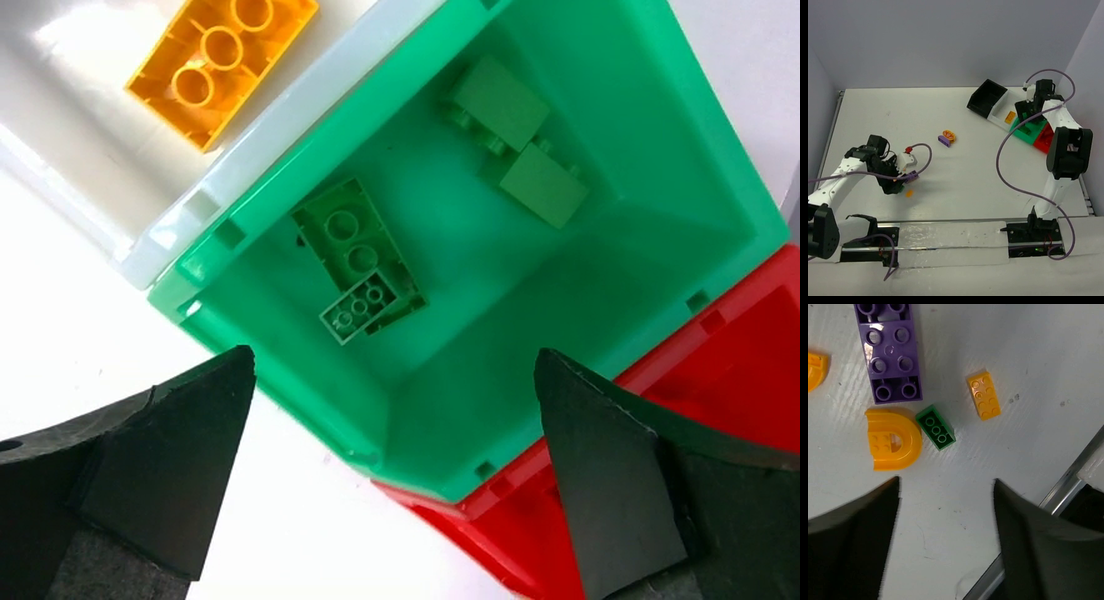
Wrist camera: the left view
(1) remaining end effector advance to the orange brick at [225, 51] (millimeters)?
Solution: Approximately 87 millimeters
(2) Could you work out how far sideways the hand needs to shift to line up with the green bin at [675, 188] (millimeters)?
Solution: Right: 96 millimeters
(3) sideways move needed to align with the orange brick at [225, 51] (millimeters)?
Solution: Left: 58 millimeters
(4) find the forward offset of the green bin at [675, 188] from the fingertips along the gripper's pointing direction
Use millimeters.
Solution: Approximately 56 millimeters
